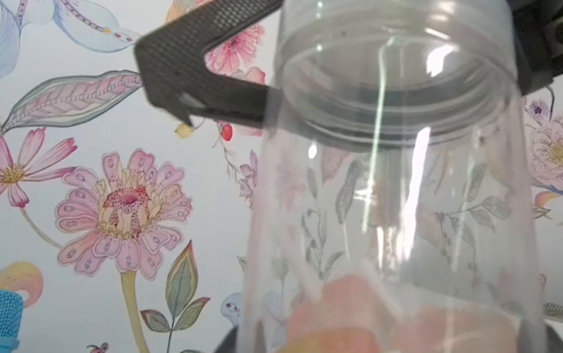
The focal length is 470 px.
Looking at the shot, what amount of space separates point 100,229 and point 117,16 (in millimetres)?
234

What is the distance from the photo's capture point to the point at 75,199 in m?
0.605

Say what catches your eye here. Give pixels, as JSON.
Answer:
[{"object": "clear jar", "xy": [382, 199]}]

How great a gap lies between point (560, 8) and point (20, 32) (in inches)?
22.55

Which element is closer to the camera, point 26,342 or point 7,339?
point 7,339

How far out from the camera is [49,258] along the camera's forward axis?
59.7 centimetres

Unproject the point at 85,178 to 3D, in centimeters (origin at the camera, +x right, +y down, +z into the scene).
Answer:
(-21.0, -0.5, 61.1)

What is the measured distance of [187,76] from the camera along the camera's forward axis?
0.117 m

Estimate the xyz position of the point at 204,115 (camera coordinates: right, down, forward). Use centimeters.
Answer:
(-1.7, -1.4, 12.0)

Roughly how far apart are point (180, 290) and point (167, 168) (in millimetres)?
147

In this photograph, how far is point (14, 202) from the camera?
57.1 centimetres

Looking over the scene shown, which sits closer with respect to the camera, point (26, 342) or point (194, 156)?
point (26, 342)

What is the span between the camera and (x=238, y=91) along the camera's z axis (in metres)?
0.123

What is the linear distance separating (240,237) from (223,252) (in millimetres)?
31

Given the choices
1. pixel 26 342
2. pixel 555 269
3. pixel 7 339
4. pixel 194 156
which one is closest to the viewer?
pixel 7 339

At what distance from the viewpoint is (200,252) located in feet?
2.309

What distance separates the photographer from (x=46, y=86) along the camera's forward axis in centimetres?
57.8

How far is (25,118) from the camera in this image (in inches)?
22.45
